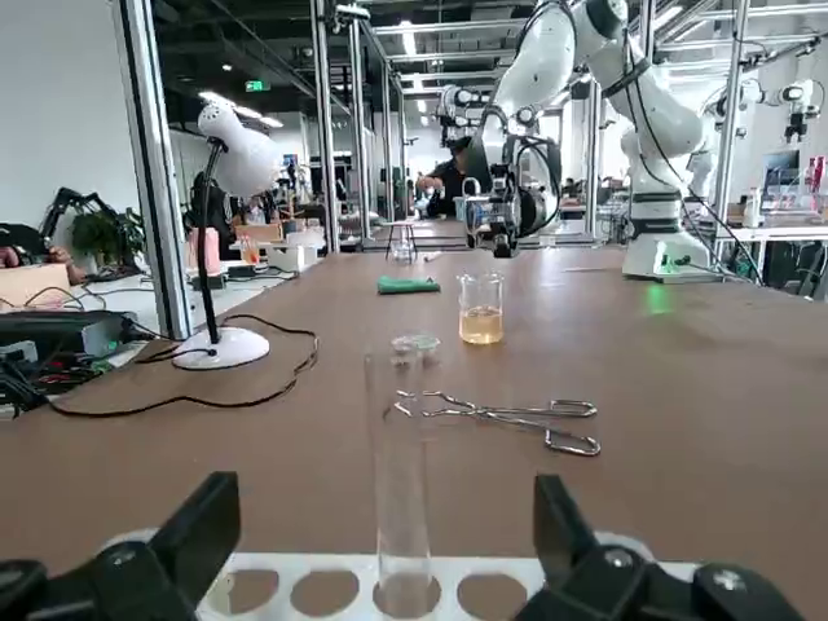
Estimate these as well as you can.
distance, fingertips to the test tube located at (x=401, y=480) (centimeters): 25.7
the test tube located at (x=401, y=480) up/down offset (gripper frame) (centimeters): down 11.0
